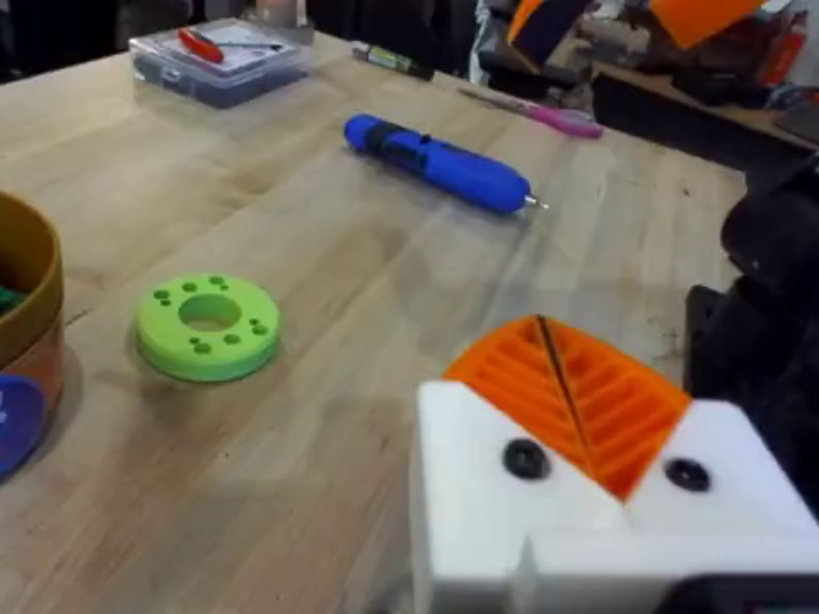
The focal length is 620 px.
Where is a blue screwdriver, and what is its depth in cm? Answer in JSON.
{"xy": [434, 162], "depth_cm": 61.7}
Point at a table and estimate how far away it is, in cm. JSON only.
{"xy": [307, 256], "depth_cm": 49.8}
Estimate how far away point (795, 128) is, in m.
1.655
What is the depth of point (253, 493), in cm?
32.0
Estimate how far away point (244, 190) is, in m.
0.562
